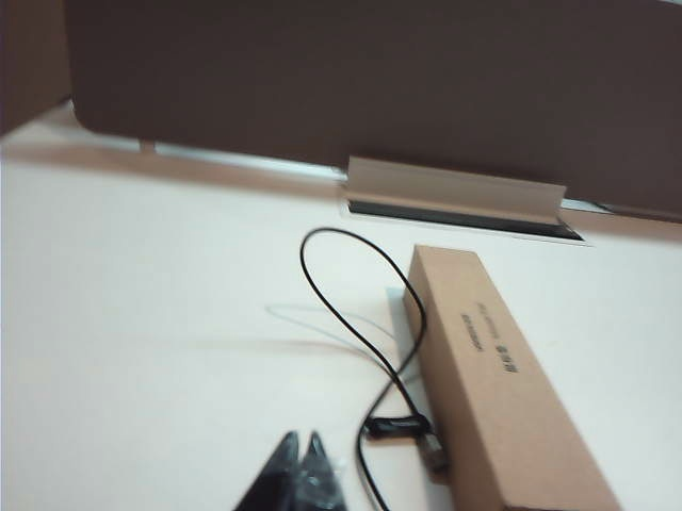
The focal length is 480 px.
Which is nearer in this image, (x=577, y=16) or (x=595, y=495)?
(x=595, y=495)

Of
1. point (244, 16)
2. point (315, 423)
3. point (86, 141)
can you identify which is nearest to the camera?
point (315, 423)

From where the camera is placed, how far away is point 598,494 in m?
0.255

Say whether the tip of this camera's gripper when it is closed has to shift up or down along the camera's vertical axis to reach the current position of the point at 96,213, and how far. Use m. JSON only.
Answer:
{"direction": "up", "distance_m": 0.089}

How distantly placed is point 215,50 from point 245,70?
0.159 feet

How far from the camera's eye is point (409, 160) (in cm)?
81.9

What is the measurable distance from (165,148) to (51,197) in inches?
9.47

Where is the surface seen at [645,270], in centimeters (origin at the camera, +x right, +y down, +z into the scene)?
(42.7, 2.1, 70.4)

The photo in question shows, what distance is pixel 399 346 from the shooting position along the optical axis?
0.447 meters

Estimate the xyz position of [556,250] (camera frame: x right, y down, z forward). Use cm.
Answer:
(30.4, -0.9, 71.4)

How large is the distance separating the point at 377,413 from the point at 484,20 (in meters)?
0.602

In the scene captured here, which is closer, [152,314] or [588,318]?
[152,314]

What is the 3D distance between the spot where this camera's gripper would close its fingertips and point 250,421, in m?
0.270

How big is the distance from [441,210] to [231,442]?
55.3cm

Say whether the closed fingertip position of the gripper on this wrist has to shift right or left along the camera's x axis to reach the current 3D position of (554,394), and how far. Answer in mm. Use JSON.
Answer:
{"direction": "right", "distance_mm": 145}

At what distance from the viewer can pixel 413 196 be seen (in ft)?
2.647

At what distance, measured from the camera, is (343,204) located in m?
0.730

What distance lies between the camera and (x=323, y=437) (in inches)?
13.50

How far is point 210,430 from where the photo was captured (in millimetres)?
332

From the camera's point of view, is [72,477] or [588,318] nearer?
[72,477]

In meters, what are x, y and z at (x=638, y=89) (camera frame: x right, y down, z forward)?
(0.464, -0.268, 0.781)

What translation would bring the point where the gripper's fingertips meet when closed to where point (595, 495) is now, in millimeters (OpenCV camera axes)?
(138, 87, 159)

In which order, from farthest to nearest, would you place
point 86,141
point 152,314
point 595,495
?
point 86,141 > point 152,314 > point 595,495

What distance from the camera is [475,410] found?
0.298 meters

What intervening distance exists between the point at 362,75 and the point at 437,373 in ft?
1.713

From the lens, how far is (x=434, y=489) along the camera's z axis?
1.045 feet

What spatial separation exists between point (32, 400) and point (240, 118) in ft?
1.758
